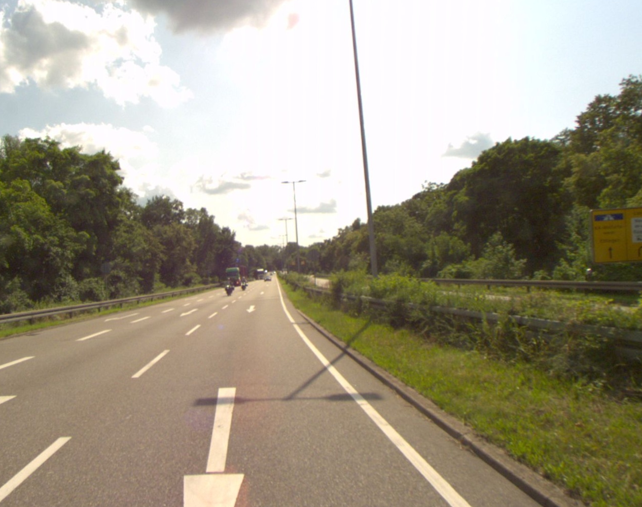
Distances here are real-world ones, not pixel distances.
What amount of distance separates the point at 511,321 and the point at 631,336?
1863mm

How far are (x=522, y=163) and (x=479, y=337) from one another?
5717cm

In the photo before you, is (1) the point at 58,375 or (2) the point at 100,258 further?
(2) the point at 100,258

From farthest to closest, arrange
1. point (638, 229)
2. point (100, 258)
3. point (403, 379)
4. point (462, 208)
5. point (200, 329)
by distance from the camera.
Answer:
point (462, 208), point (100, 258), point (638, 229), point (200, 329), point (403, 379)

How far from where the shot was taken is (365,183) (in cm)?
1425

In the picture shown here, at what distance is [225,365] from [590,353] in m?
5.70

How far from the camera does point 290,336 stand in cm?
1288

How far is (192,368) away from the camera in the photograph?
8.52 meters

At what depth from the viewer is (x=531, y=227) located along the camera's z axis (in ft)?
197

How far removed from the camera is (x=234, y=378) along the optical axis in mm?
7618

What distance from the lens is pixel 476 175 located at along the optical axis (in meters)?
64.2

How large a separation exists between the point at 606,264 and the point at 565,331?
17857 millimetres

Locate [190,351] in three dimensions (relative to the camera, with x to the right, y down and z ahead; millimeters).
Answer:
(-3196, 2350, 10617)

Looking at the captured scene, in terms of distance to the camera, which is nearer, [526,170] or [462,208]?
[526,170]

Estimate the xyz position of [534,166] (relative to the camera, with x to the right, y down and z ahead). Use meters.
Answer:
(23.36, -9.79, 59.69)

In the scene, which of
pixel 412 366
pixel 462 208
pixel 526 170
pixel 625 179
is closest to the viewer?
pixel 412 366

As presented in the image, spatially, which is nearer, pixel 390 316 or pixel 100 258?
pixel 390 316

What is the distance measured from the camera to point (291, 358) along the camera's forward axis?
9407 mm

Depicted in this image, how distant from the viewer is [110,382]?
733 centimetres

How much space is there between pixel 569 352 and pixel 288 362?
480 centimetres

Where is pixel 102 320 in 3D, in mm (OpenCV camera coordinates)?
(-11198, 3396, 21622)

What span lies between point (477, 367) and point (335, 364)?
2.56m

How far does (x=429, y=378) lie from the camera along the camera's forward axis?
6698 mm
